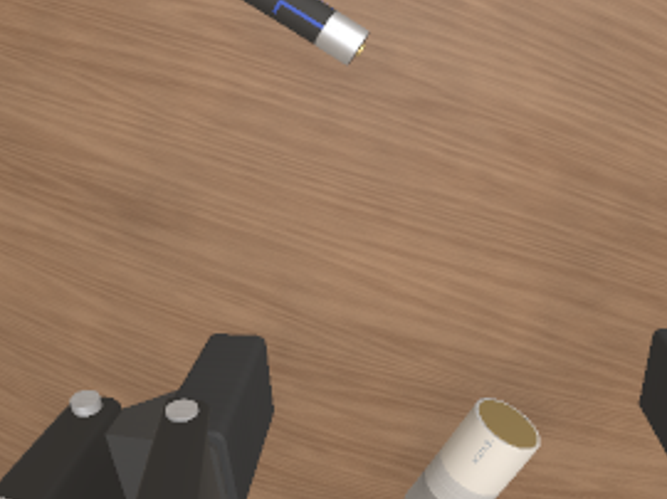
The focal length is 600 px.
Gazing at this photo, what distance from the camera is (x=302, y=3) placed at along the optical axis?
18.8cm

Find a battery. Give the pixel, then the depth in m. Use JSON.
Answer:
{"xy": [297, 11], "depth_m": 0.189}

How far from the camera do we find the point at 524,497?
0.274m

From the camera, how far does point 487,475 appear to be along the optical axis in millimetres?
229

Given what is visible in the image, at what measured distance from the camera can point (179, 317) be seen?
25.3 cm

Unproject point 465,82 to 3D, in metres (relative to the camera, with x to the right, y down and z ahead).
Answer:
(0.047, -0.059, 0.205)

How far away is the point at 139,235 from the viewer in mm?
241

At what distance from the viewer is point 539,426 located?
257 millimetres

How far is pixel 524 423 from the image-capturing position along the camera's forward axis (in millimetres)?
243

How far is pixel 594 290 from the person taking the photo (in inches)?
9.04
